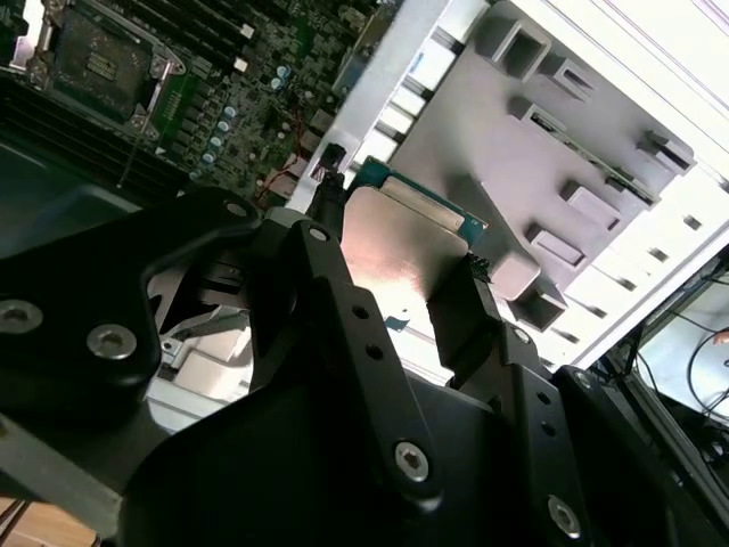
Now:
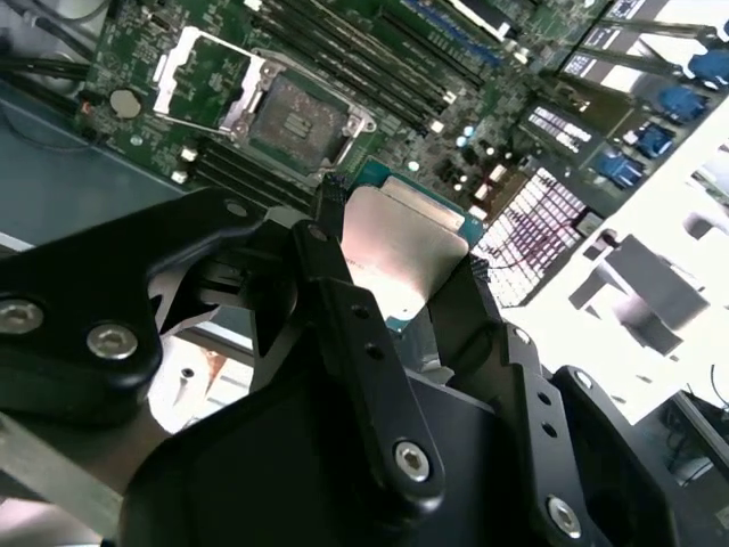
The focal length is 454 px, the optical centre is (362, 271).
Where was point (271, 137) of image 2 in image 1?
[76, 79]
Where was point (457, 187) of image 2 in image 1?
[280, 135]
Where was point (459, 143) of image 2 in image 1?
[274, 85]
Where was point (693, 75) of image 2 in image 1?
out of view
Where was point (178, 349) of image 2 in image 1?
hidden
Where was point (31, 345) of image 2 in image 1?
on the gripper
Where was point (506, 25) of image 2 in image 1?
out of view
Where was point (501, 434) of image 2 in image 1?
on the gripper
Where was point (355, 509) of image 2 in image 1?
on the gripper
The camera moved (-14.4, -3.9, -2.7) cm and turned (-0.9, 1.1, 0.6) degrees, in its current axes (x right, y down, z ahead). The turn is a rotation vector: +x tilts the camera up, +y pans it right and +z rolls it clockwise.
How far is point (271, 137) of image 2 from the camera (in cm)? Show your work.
In image 1: (76, 79)
Lens distortion: small
With the camera's turn undone = (76, 79) rotated by (0.9, -1.1, -0.6) degrees = (60, 71)
Disparity in x = 60 - 271 = -211 px
Pixels from centre = 60 - 362 = -302 px
Depth = (focal length * move right - pixels from centre * move ahead) / disparity = (454 * (-14.4) - (-302) * (-2.7)) / (-211) = (-6537.6 - 815.4) / (-211) = -7353 / (-211) = 34.8 cm
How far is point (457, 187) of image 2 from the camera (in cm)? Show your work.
In image 1: (280, 135)
Lens distortion: small
With the camera's turn undone = (280, 135) rotated by (0.9, -1.1, -0.6) degrees = (269, 128)
Disparity in x = 269 - 457 = -188 px
Pixels from centre = 269 - 362 = -93 px
Depth = (focal length * move right - pixels from centre * move ahead) / disparity = (454 * (-14.4) - (-93) * (-2.7)) / (-188) = (-6537.6 - 251.1) / (-188) = -6788.7 / (-188) = 36.1 cm
